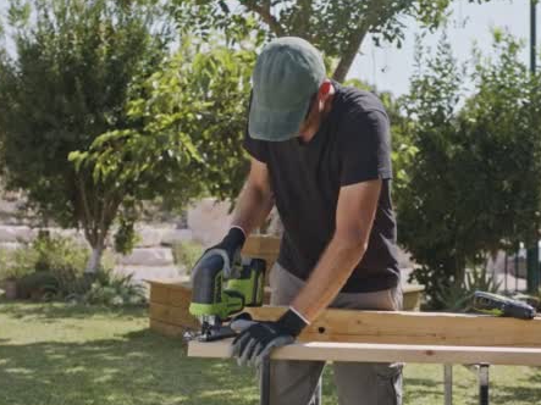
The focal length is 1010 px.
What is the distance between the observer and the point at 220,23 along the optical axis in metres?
9.64

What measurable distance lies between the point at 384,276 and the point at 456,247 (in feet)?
30.0

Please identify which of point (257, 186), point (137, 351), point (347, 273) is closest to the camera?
point (347, 273)

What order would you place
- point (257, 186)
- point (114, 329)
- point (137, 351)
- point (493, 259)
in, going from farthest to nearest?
1. point (493, 259)
2. point (114, 329)
3. point (137, 351)
4. point (257, 186)

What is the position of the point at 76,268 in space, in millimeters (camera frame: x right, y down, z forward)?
(-2741, 939, 14198)

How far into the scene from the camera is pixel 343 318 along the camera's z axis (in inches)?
138

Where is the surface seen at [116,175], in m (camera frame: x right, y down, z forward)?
(-2.11, -0.38, 13.81)

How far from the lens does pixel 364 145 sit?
3.24m

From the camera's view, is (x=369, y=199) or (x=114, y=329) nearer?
(x=369, y=199)

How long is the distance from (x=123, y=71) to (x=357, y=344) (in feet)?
37.6

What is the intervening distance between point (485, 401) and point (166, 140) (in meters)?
7.08

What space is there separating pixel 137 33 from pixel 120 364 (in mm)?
7369

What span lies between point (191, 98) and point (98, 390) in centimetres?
421

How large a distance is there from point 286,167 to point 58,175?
11443mm

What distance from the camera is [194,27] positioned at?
9.82 meters

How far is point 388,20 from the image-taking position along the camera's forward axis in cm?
886

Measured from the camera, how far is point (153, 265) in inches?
836

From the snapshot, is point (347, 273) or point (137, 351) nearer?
point (347, 273)

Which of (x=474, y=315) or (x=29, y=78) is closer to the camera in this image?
(x=474, y=315)

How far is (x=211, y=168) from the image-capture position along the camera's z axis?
37.8 ft

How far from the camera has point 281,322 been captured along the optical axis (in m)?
3.08

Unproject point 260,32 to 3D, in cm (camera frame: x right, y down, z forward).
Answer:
(-9, -165, 977)

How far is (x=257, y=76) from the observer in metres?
3.18
